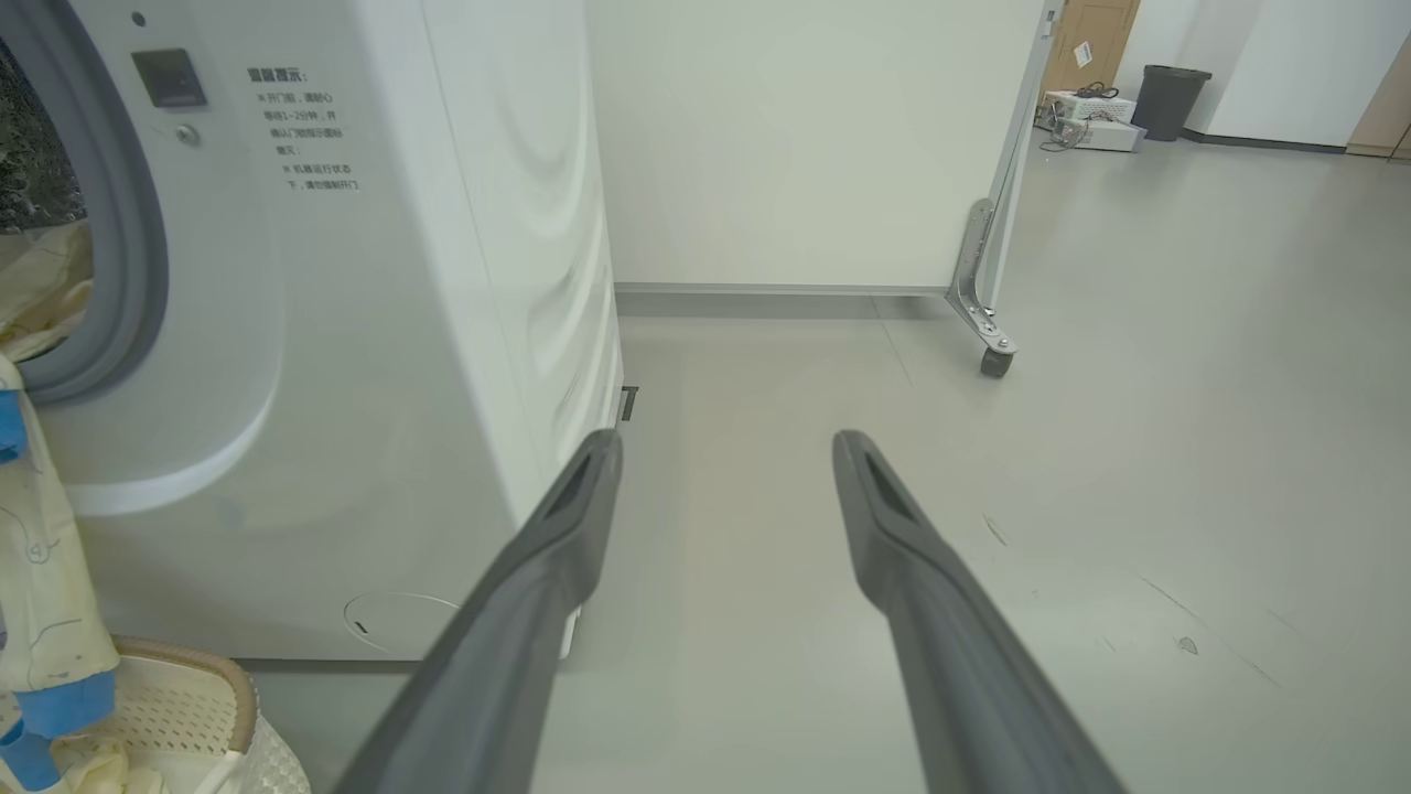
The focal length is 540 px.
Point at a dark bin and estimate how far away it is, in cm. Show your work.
Position in the image: (1170, 96)
Edges: (1138, 96), (1191, 109)
Span in the image = sqrt((1191 - 1138)^2 + (109 - 96)^2) = 55 px
Real span: about 25.0 cm
Distance = focal length * real span / span in the image = 540 * 25.0 / 55 = 245.5 cm
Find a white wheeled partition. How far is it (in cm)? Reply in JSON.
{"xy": [817, 142], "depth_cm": 67.4}
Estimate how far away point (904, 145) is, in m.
0.679
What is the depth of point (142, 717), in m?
0.331
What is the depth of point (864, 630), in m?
0.436
